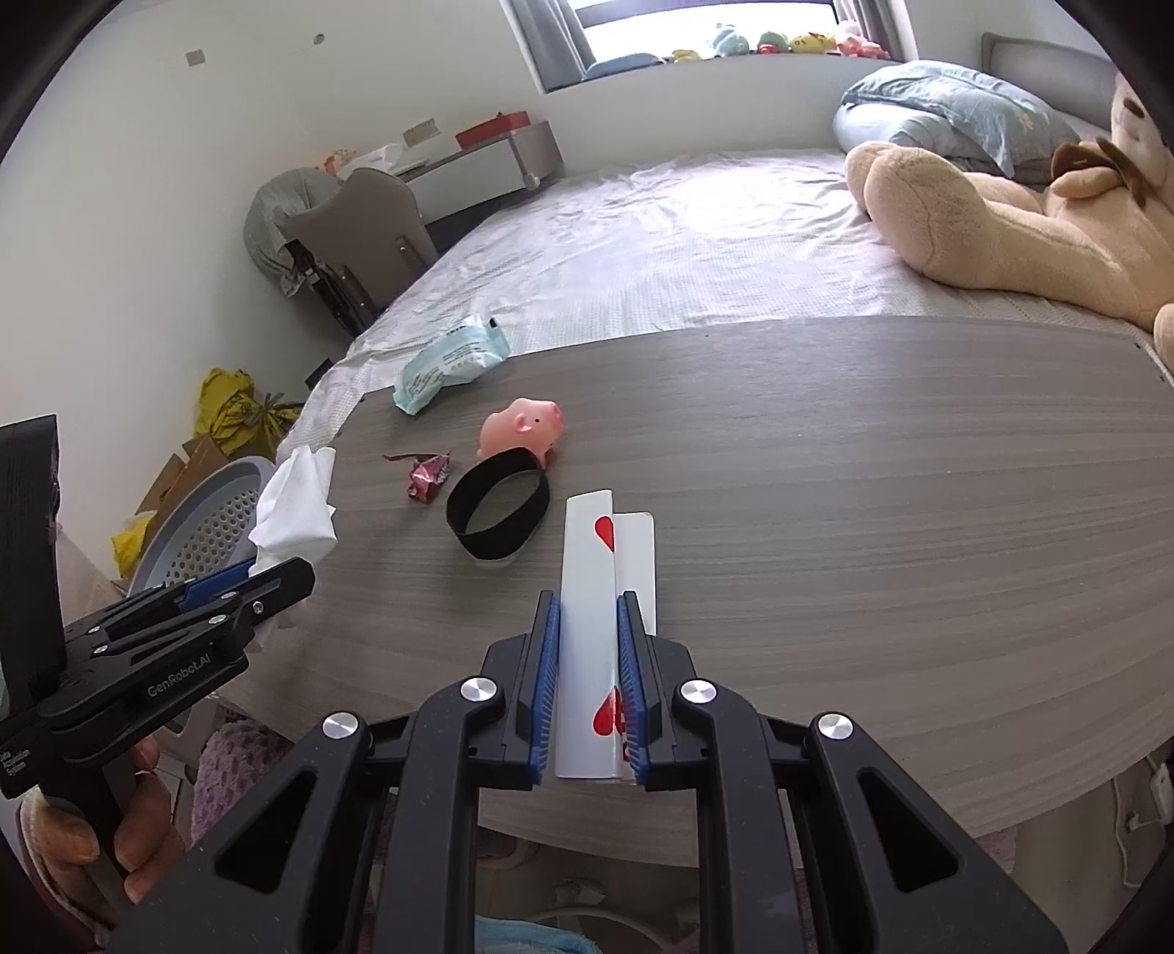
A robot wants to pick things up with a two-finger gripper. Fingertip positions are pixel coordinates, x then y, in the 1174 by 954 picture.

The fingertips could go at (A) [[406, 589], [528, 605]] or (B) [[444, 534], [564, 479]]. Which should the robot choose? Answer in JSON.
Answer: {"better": "B", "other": "misses"}

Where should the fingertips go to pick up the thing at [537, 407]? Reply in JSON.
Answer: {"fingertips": [[475, 449], [561, 517]]}

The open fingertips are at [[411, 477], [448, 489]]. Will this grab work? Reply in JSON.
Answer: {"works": true}

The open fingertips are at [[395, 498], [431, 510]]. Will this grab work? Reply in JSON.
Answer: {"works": false, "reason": "slips"}

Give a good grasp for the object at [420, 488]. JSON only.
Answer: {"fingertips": [[405, 479], [448, 495]]}

